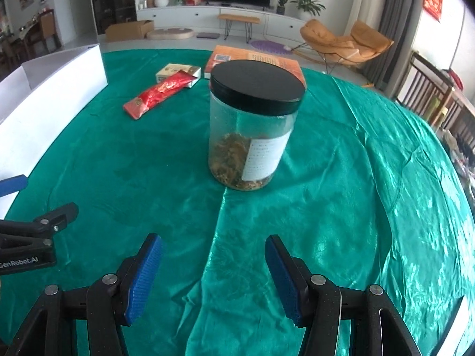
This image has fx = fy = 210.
Suppose the jar were placed in the red soft packet seen at (x=177, y=81)'s spot. Would it appear smaller in the camera image than it does now? yes
Between the jar and the red soft packet seen at (x=177, y=81), which has the smaller pixel column number, counting from the image's left edge: the red soft packet seen at (x=177, y=81) or the jar? the red soft packet
If the arm on the image's left takes whichever of the two is further left, which does it take, the jar or the red soft packet seen at (x=177, y=81)? the red soft packet
